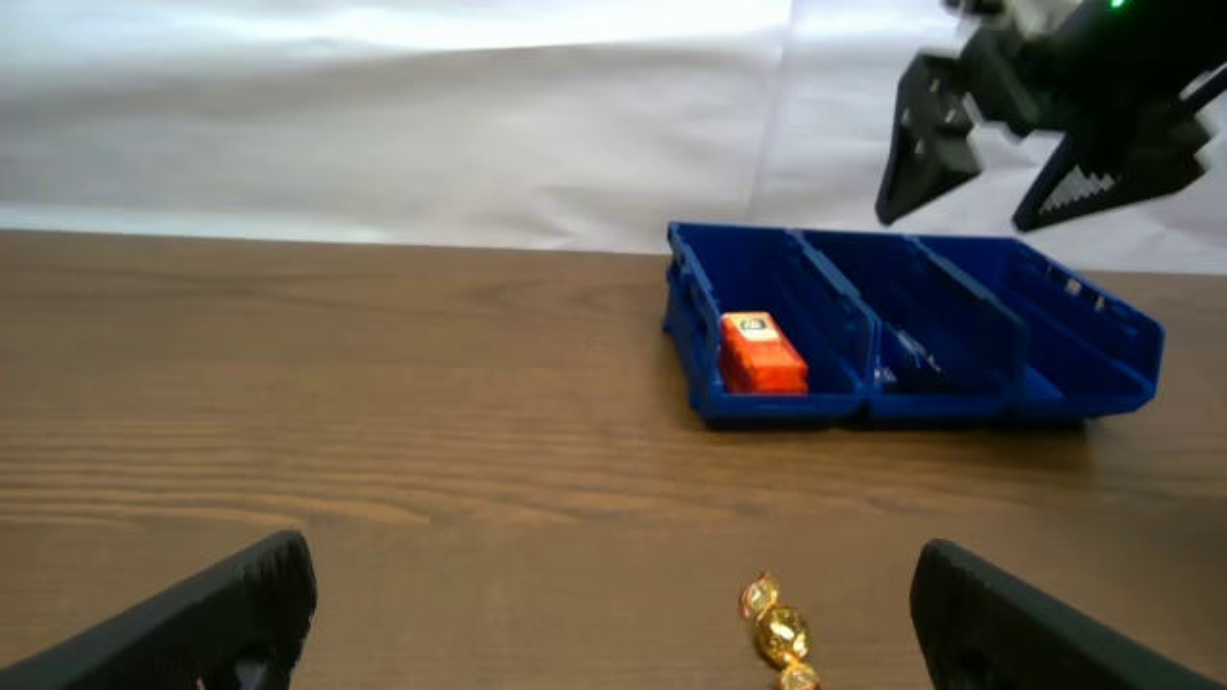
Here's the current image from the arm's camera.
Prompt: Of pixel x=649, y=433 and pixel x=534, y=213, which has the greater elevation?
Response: Pixel x=534, y=213.

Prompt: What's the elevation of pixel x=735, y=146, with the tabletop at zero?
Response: 11.4cm.

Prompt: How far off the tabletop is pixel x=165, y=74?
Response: 14.4cm.

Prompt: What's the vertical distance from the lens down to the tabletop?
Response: 25.0cm.

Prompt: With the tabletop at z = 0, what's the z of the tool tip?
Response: 16.8cm.

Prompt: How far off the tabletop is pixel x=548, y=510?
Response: 0.0cm.

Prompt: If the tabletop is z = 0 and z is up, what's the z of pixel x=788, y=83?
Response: 17.0cm.

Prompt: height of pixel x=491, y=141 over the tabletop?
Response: 10.4cm.

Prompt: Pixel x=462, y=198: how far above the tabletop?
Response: 4.9cm.

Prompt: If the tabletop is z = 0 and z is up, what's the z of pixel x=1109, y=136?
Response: 20.0cm.

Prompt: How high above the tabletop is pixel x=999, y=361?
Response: 5.1cm.

